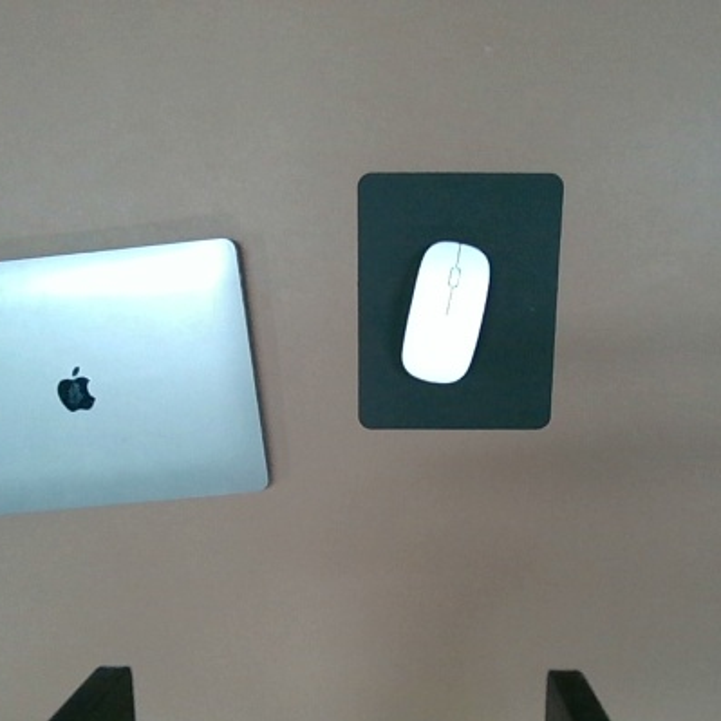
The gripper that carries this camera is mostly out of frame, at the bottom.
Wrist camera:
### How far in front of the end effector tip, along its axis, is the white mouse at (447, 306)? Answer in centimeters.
about 40.4 centimeters

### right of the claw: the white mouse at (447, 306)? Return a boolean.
true

